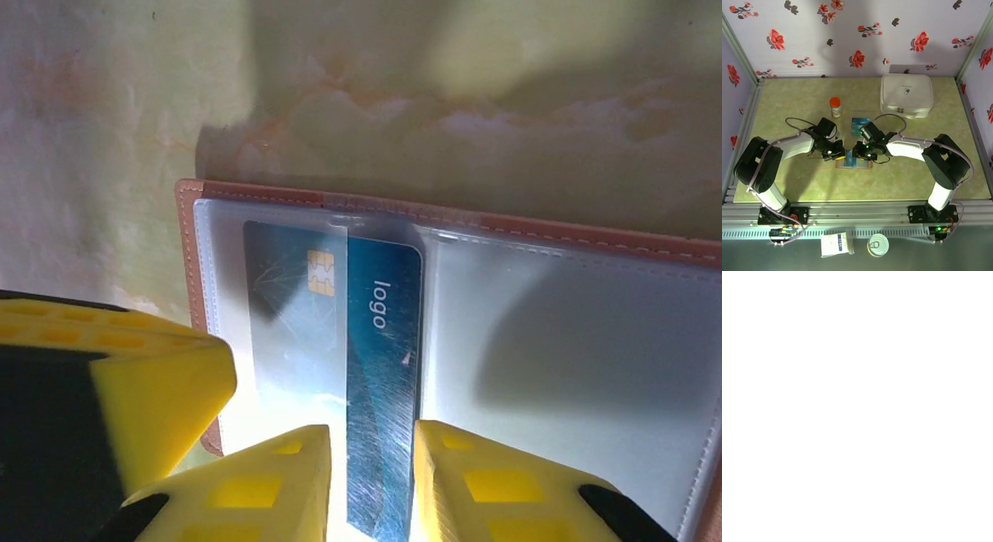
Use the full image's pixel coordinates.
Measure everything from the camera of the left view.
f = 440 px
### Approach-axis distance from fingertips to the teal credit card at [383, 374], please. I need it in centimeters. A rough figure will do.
Close to 2 centimeters.

